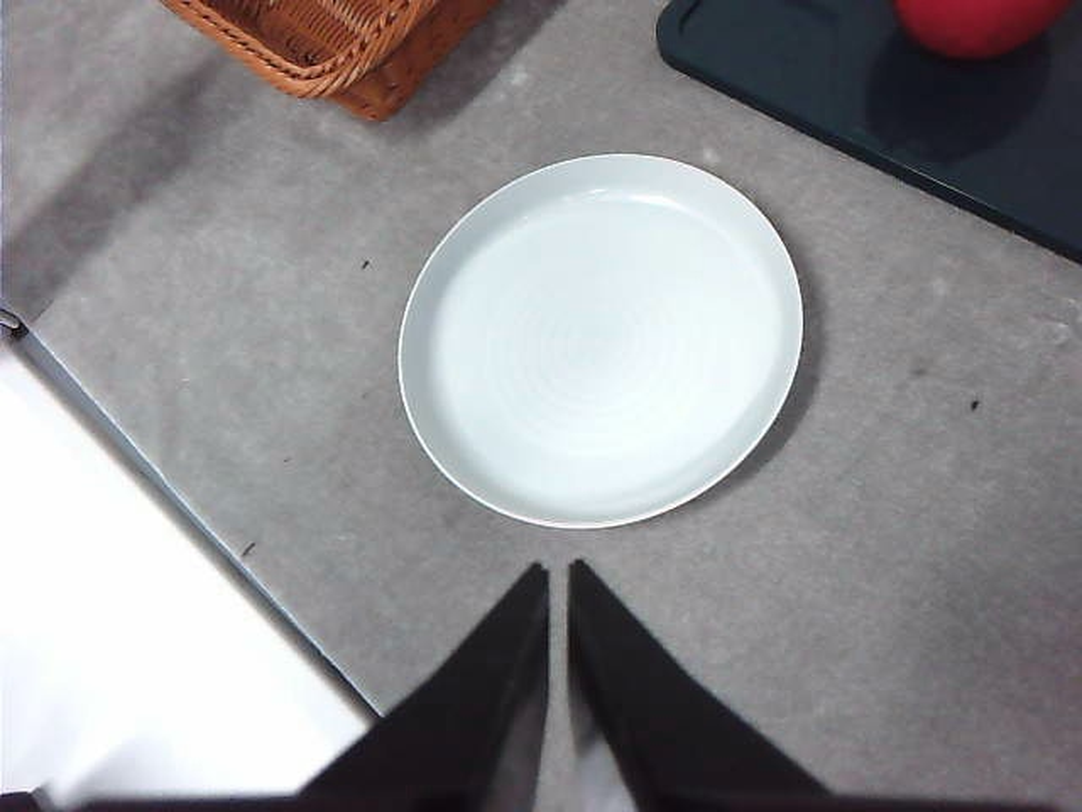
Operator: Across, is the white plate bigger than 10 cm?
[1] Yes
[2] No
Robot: 1
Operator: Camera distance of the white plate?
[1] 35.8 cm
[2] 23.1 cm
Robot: 1
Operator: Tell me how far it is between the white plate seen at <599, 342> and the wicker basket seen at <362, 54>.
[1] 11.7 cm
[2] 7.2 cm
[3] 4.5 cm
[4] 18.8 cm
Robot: 4
